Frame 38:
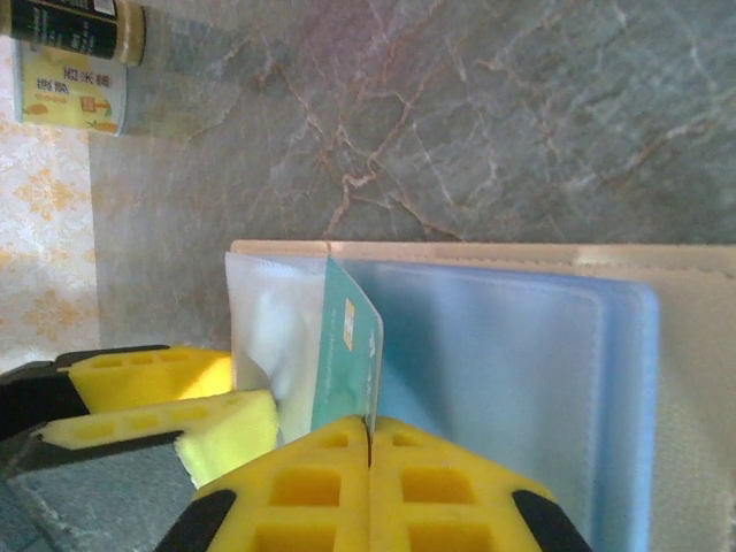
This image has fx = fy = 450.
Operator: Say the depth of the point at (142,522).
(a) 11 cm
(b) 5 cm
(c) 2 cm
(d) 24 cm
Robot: (a)
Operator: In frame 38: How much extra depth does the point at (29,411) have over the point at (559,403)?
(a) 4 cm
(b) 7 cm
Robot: (b)
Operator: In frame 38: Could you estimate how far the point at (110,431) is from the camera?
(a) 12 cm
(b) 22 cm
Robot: (a)
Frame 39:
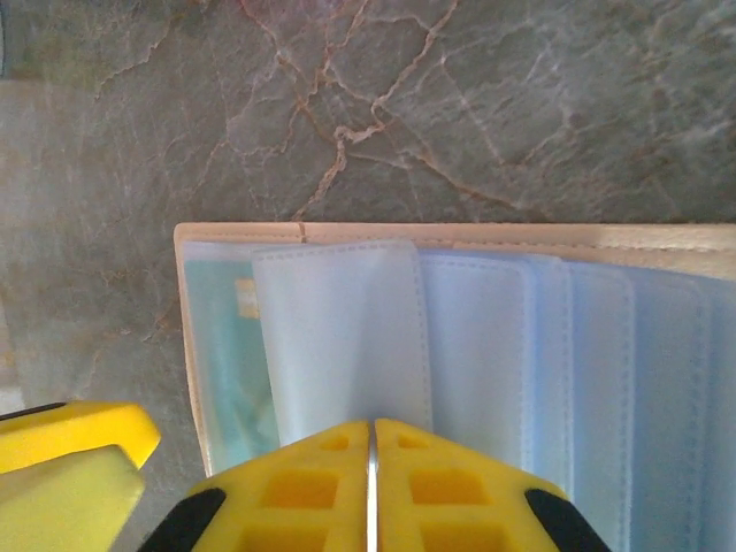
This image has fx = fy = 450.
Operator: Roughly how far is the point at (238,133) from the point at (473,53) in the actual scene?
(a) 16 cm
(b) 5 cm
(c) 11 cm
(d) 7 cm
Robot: (d)
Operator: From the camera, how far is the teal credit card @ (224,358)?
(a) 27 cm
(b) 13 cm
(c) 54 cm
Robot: (b)
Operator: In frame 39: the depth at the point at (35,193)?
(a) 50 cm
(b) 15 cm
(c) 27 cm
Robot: (c)
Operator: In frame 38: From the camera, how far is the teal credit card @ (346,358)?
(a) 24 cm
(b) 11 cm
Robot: (b)
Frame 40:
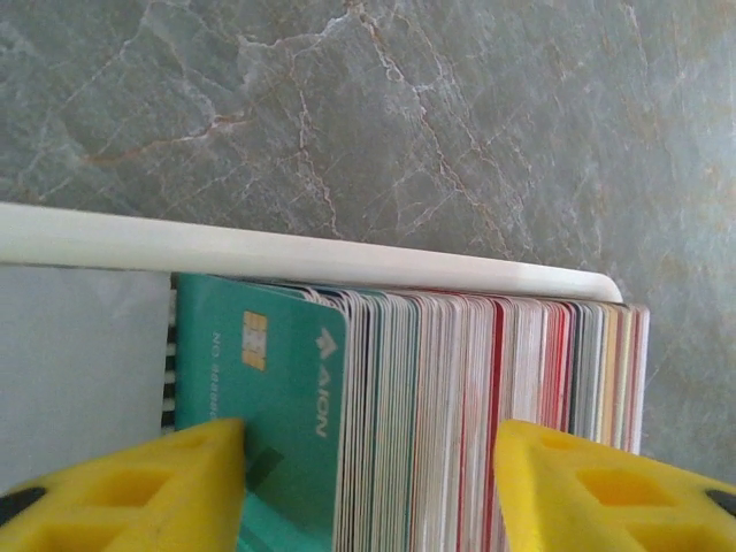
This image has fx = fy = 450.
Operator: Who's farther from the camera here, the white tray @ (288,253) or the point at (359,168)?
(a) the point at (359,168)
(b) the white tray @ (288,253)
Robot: (a)
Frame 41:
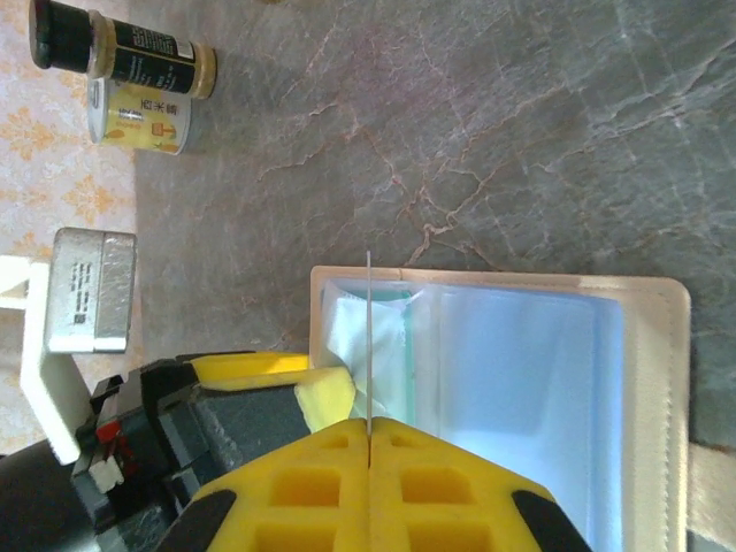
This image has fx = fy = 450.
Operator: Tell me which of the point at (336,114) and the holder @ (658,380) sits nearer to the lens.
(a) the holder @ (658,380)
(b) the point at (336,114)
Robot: (a)
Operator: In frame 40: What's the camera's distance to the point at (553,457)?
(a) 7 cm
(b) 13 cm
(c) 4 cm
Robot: (a)
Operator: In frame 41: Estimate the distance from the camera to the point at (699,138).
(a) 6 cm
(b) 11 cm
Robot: (b)
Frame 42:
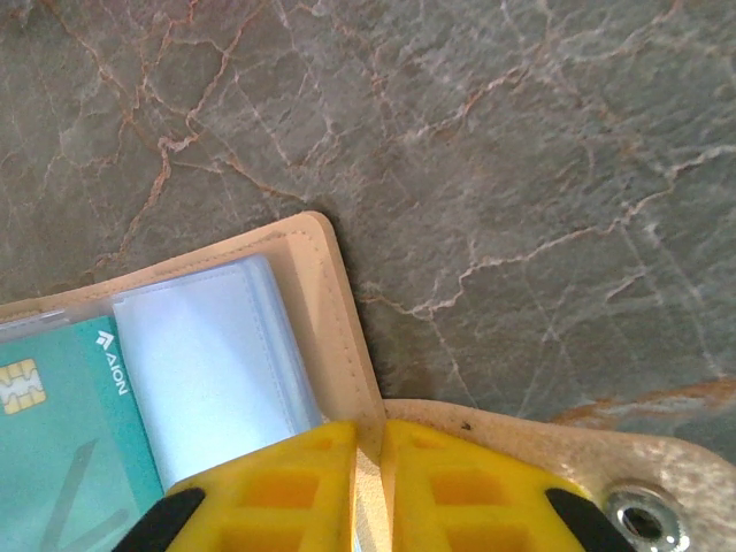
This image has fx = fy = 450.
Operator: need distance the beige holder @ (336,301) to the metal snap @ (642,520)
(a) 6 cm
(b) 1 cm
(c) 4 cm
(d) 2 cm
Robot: (a)
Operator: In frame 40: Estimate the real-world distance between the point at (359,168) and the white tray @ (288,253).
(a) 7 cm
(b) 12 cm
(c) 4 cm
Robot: (a)
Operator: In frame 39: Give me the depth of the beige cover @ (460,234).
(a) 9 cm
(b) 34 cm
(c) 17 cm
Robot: (a)
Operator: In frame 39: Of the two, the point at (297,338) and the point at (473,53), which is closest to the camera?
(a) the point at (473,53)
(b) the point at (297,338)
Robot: (a)
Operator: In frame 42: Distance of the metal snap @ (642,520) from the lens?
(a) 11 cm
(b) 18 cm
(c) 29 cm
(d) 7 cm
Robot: (d)
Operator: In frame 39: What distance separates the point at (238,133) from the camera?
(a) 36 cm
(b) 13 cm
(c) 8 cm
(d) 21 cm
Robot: (b)
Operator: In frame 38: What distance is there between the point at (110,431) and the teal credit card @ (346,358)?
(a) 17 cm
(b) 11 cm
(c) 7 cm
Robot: (c)
